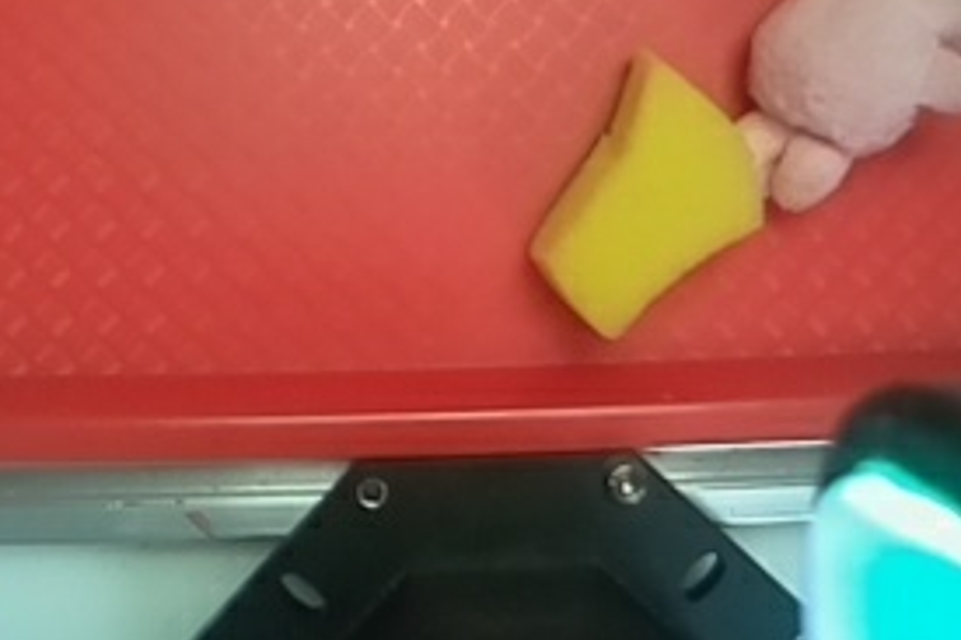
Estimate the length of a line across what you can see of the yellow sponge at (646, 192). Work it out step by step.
Real size ~ 5.3 cm
Edge pixels: (554, 285), (725, 115)
Apparent size = sqrt((725 - 554)**2 + (285 - 115)**2) = 241 px
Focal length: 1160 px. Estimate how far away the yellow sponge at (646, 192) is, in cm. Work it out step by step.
Distance from the camera = focal length * real size / apparent size = 1160 * 5.3 / 241 = 25.5 cm
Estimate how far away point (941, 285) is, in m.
0.287
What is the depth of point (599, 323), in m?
0.254
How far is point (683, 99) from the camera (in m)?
0.255
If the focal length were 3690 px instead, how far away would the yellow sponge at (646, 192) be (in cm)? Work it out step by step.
Distance from the camera = focal length * real size / apparent size = 3690 * 5.3 / 241 = 81.1 cm
